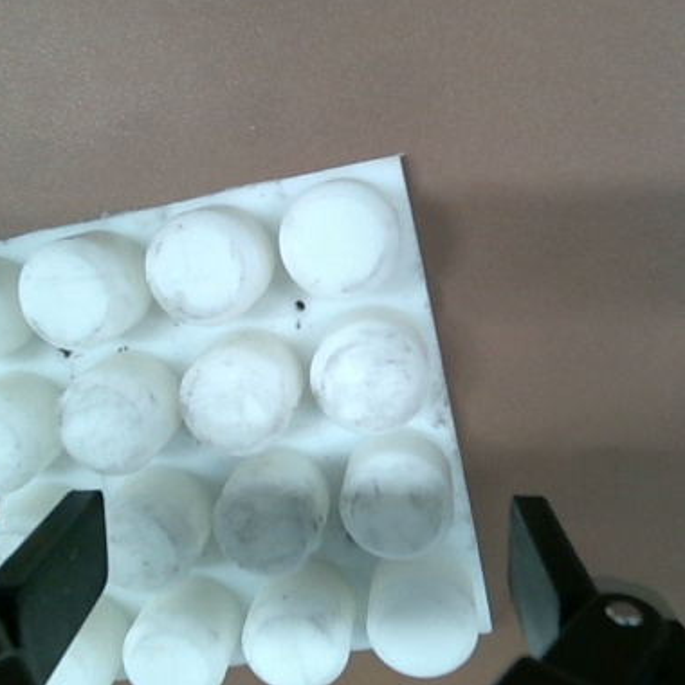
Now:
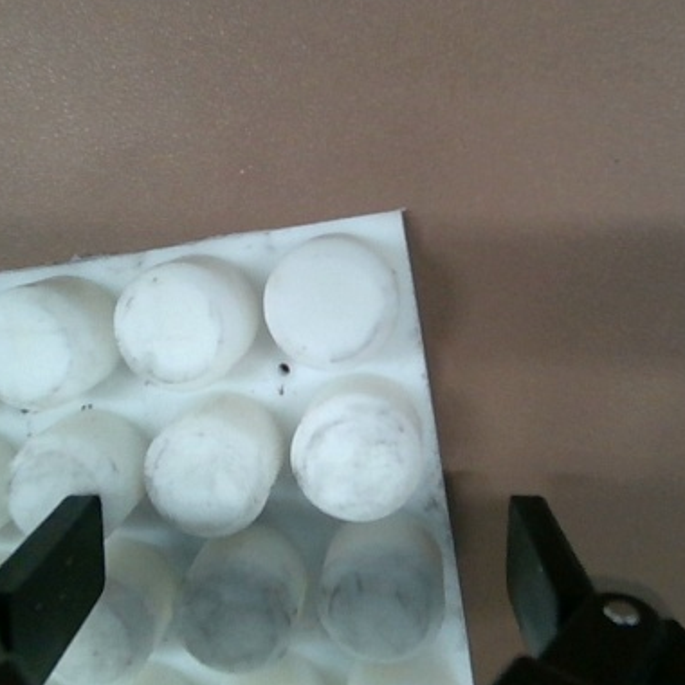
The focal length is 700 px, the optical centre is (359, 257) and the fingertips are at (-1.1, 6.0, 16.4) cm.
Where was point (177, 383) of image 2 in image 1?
[205, 318]
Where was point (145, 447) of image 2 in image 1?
[178, 380]
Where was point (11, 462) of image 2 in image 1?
[60, 398]
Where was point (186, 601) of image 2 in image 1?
[224, 512]
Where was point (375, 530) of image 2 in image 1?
[389, 441]
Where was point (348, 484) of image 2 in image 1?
[362, 401]
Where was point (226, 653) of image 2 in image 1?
[261, 557]
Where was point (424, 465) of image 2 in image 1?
[431, 384]
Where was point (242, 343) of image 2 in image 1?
[261, 280]
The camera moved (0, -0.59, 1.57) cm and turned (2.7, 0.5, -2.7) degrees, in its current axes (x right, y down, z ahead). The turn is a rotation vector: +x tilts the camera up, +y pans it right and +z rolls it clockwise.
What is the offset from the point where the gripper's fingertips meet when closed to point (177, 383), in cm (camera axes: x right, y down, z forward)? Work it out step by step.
In image 1: (205, 318)
Lens distortion: small
With the camera's turn undone = (205, 318) rotated by (-2.7, -0.5, 2.7) degrees = (194, 344)
Parallax in y = 344 - 383 = -39 px
Pixels from centre = 344 - 257 = 87 px
Depth = (focal length * move down - pixels from centre * move ahead) / parallax = (700 * (-0.59) - 87 * 1.57) / (-39) = (-413 - 136.59) / (-39) = -549.59 / (-39) = 14.1 cm
Right of the camera = (x - centre x) * depth / focal length = (177 - 359) * 14.1 / 700 = -3.7 cm
Down from the camera = (y - centre y) * depth / focal length = (383 - 257) * 14.1 / 700 = 2.5 cm
From the fingertips = (right, down, depth) - fingertips = (-3.7, 2.5, 14.1) - (-1.1, 6.0, 16.4) = (-2.6, -3.5, -2.3) cm
Would closing now pinch that exact spot? no
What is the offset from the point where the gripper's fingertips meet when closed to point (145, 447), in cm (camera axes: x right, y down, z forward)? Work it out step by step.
In image 1: (178, 380)
Lens distortion: small
With the camera's turn undone = (178, 380) rotated by (-2.7, -0.5, 2.7) degrees = (163, 406)
Parallax in y = 406 - 447 = -41 px
Pixels from centre = 406 - 257 = 149 px
Depth = (focal length * move down - pixels from centre * move ahead) / parallax = (700 * (-0.59) - 149 * 1.57) / (-41) = (-413 - 233.93) / (-41) = -646.93 / (-41) = 15.8 cm
Right of the camera = (x - centre x) * depth / focal length = (145 - 359) * 15.8 / 700 = -4.8 cm
Down from the camera = (y - centre y) * depth / focal length = (447 - 257) * 15.8 / 700 = 4.3 cm
From the fingertips = (right, down, depth) - fingertips = (-4.8, 4.3, 15.8) - (-1.1, 6.0, 16.4) = (-3.7, -1.7, -0.6) cm
Would closing now pinch that exact spot? maybe
